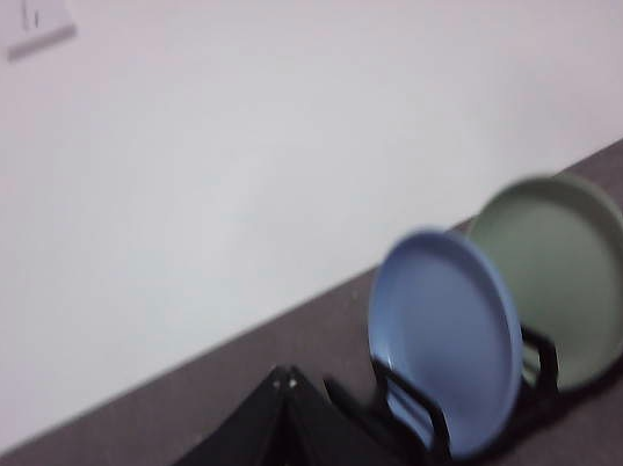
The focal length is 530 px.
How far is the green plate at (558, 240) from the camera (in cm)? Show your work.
Actual size ≈ 17.4 cm
Edges: (520, 182), (620, 351)
Apparent size = √((620 − 520)² + (351 − 182)²) = 196 px
Distance = focal length × actual size / apparent size = 530 × 17.4 / 196 = 47.1 cm
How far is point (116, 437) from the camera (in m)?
0.685
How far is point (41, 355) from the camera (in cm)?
74.1
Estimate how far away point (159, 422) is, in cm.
68.1
